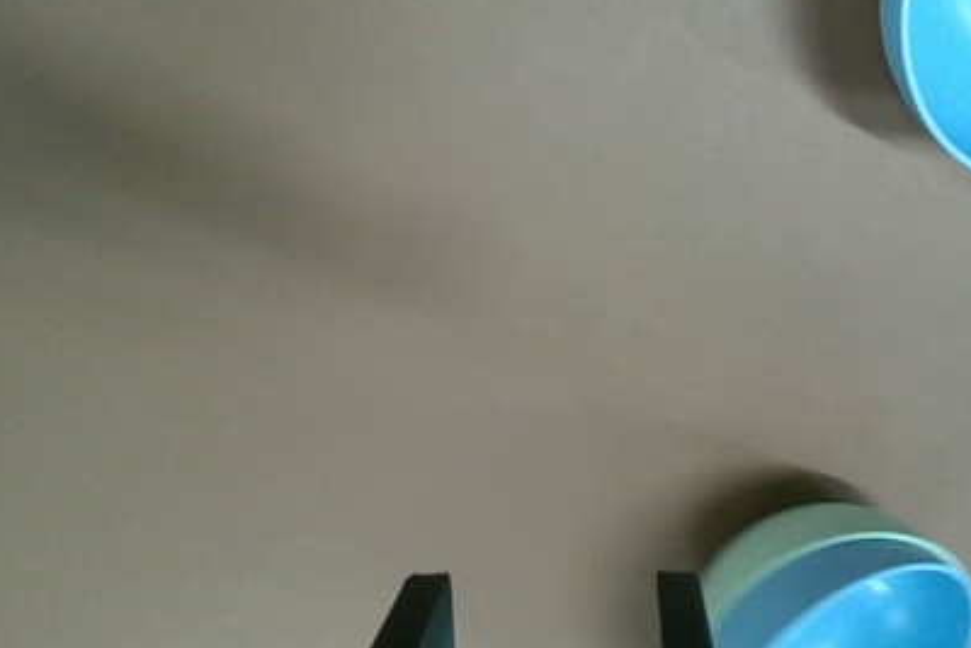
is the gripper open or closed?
it's open
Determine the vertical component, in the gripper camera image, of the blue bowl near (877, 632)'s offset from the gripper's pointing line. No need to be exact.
I'd say 13 cm down.
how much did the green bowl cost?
can't tell from the photo
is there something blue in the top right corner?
yes, part of a blue bowl-like object is there.
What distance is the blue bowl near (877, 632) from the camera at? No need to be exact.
Roughly 44 cm.
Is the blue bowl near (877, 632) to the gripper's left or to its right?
Right.
